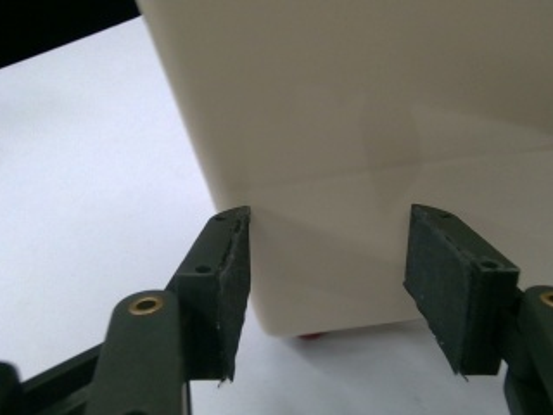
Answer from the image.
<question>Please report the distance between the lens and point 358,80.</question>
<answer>3.5 inches</answer>
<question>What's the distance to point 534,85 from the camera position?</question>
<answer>3.3 inches</answer>
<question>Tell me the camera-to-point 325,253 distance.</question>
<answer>5.1 inches</answer>
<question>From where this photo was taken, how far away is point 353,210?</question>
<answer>4.4 inches</answer>
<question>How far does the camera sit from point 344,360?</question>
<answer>6.5 inches</answer>
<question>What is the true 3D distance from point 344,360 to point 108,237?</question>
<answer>6.6 inches</answer>
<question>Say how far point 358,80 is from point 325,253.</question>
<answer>2.4 inches</answer>
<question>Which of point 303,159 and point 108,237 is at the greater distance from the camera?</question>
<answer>point 108,237</answer>
